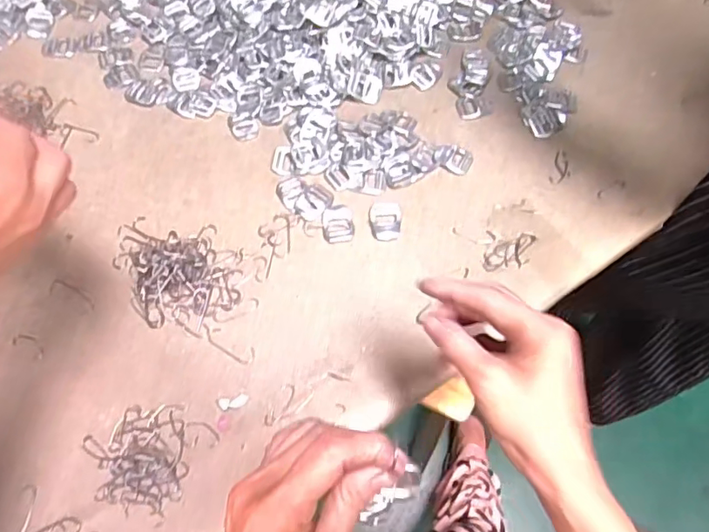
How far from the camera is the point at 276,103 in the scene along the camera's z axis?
59.0cm

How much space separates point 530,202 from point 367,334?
0.702ft

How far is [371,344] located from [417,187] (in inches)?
6.84

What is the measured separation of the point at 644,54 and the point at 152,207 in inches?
22.88

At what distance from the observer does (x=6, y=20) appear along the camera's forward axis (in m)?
0.650

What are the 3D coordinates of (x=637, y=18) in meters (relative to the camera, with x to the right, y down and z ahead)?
(0.345, -0.301, 0.657)

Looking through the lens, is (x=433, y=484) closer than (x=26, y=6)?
No

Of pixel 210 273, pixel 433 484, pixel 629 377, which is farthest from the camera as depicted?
pixel 433 484

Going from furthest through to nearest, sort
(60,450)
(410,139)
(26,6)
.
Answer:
(26,6) → (410,139) → (60,450)

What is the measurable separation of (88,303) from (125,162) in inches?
6.28

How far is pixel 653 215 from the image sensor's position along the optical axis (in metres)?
0.527

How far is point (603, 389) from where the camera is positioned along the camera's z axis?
107.7 cm

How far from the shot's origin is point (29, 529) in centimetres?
40.5

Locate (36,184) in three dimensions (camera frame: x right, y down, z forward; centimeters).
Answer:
(-17.8, -4.6, 30.4)

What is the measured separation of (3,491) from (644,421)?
1295 millimetres

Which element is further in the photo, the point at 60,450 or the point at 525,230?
the point at 525,230

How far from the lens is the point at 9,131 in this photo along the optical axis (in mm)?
303

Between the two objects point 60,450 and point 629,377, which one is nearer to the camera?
point 60,450

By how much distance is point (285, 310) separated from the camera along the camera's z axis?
1.600ft

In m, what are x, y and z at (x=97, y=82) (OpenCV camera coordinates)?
(-0.291, -0.208, 0.615)

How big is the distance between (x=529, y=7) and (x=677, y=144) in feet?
0.803

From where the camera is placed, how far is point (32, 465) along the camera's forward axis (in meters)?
0.430

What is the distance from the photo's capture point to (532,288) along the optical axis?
19.35 inches
